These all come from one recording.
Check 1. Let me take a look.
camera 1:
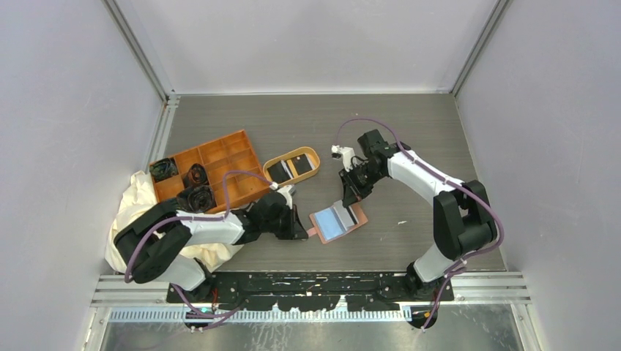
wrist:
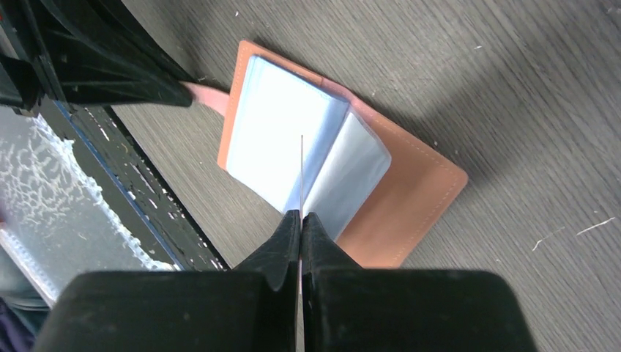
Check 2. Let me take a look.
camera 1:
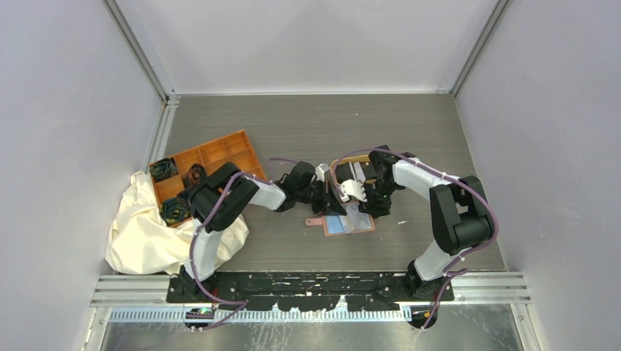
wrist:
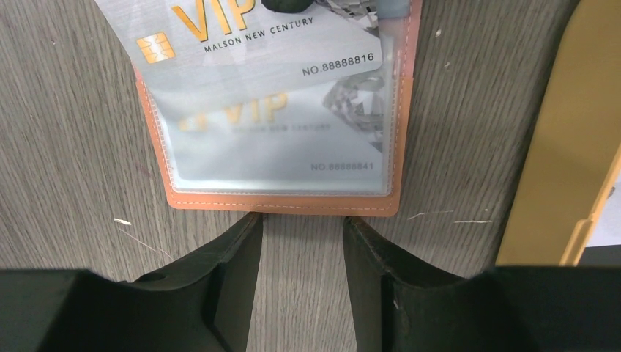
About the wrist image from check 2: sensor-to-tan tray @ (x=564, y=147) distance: 10.0 centimeters
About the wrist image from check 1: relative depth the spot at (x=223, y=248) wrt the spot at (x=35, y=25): 15.1 centimeters
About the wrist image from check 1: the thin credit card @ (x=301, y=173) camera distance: 21.5 centimeters
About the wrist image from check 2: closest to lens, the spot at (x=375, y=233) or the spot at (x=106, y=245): The spot at (x=375, y=233)
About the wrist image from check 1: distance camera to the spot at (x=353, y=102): 18.8 centimeters
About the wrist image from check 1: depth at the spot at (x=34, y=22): 15.1 centimeters
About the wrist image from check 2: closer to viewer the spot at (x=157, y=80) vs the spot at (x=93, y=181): The spot at (x=157, y=80)
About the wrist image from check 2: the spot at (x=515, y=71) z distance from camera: 11.3 centimeters
